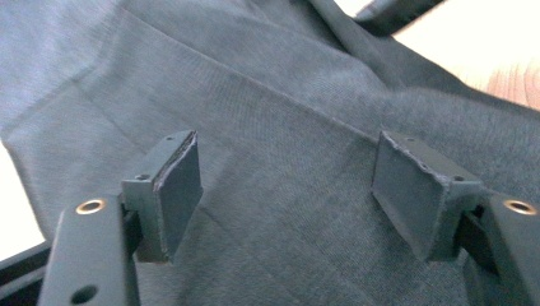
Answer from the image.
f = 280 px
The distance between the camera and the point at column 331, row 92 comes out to 151 millimetres.
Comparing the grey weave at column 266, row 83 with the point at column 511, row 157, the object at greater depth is the grey weave at column 266, row 83.
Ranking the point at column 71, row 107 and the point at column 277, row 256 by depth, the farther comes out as the point at column 71, row 107.
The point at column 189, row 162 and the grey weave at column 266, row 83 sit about 89 millimetres from each other.
